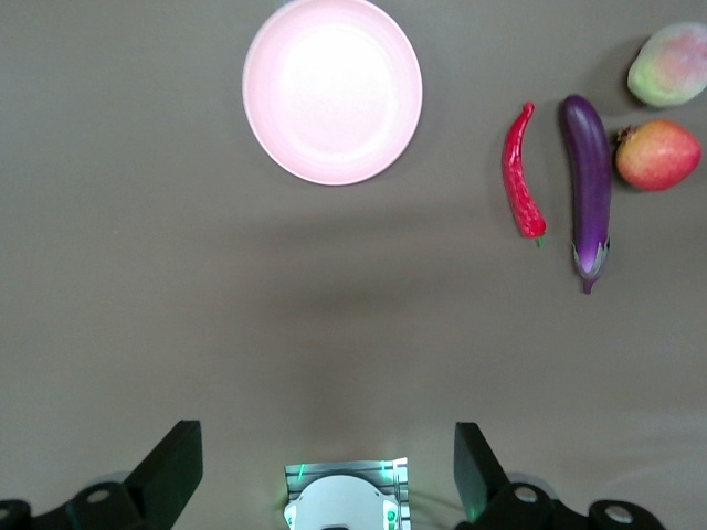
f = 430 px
If the gripper pulled the red chili pepper at pixel (526, 212) sideways toward itself, which way would the red chili pepper at pixel (526, 212) slide, right or left, from the camera's view?
Answer: Left
If a tag for the gripper must sit beside it facing the red chili pepper at pixel (526, 212), should it go on the gripper's left or right side?
Answer: Right
